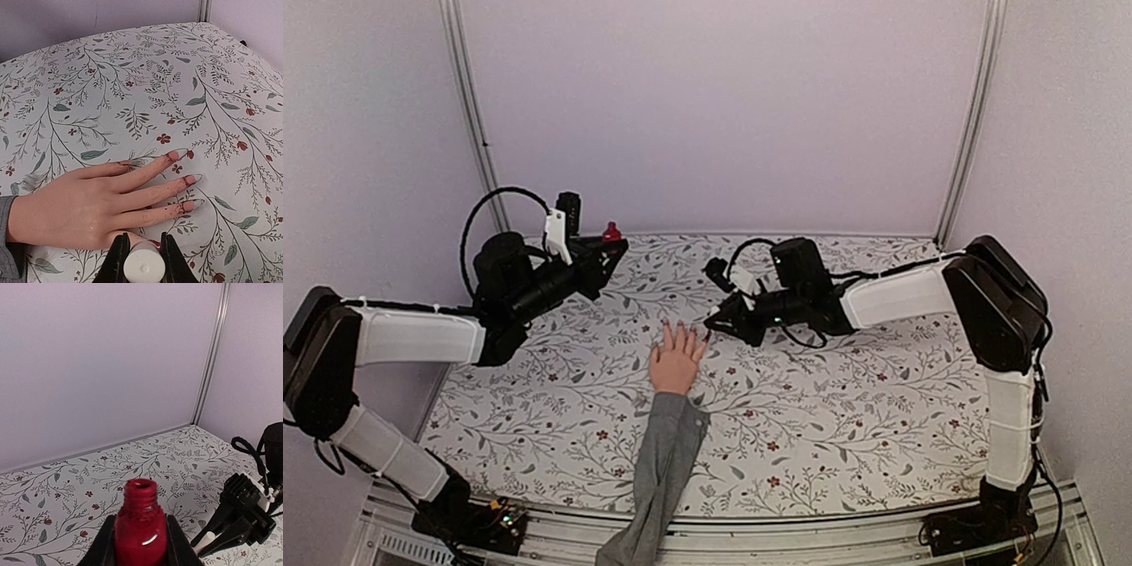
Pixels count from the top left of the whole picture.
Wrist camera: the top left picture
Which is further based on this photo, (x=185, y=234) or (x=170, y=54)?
(x=170, y=54)

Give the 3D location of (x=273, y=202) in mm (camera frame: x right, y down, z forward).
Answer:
(153, 71, 191)

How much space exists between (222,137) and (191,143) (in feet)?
0.15

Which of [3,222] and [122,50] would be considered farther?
[122,50]

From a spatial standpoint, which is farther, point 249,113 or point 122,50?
point 122,50

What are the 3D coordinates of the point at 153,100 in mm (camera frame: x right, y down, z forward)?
(19, -62, 300)

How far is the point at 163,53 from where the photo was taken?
39.3cm

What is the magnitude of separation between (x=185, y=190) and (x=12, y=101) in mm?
337

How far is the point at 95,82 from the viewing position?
0.34 metres

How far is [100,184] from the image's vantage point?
0.18 meters

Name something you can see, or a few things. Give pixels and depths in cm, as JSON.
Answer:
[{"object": "nails", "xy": [191, 180], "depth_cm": 19.7}, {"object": "white brush cap", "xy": [145, 269], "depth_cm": 6.3}]

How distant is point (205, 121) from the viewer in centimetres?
27.0

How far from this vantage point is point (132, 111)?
28.5cm

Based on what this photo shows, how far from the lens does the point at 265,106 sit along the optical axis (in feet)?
0.95

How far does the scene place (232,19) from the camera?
0.47 m

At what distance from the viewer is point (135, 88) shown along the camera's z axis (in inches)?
12.53

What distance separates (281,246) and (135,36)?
506 millimetres

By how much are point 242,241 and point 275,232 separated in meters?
0.04
